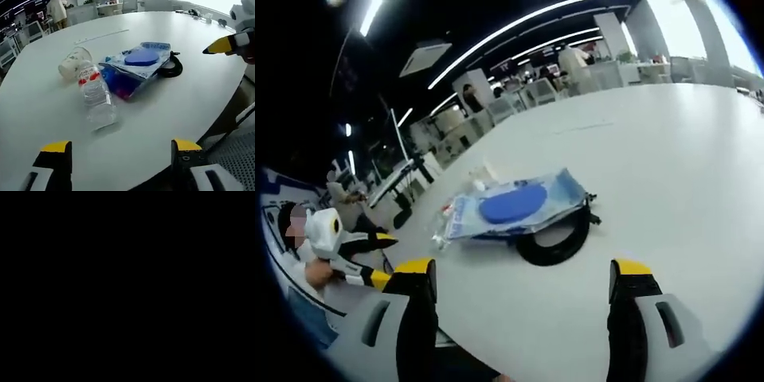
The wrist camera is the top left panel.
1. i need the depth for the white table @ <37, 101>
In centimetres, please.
26 cm or so.
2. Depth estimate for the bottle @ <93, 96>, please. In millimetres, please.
The camera is 198 mm from the bottle @ <93, 96>.
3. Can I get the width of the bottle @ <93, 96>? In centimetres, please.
I'd put it at 4 cm.
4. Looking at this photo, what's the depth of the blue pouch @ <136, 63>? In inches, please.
10 in or so.
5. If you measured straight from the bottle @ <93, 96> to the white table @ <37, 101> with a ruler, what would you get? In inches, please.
approx 7 in
